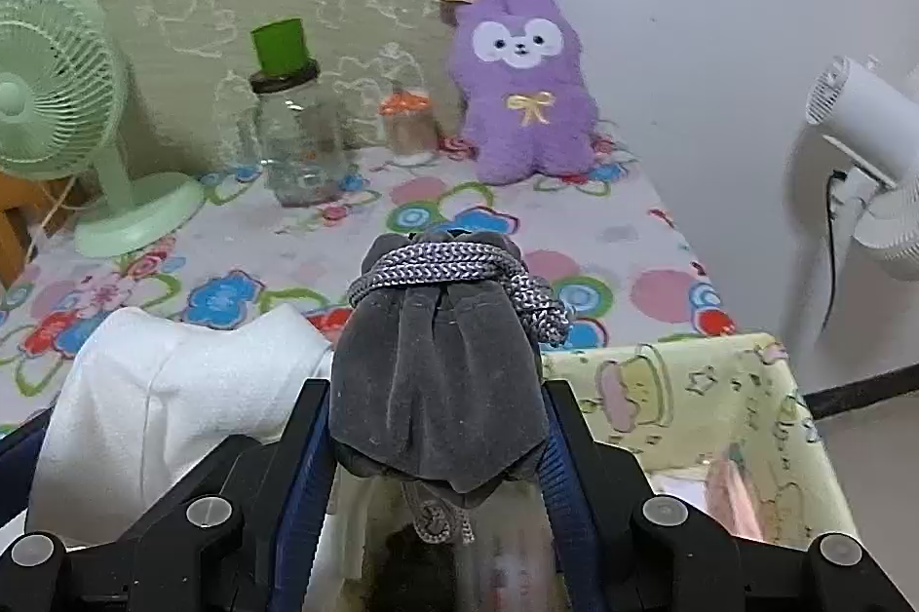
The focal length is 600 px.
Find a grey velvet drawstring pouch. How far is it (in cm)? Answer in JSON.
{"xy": [437, 376], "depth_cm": 10.8}
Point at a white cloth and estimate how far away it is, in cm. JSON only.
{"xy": [155, 389], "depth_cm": 12.5}
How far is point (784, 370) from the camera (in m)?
0.211
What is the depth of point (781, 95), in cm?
68.8
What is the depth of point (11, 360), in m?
0.455
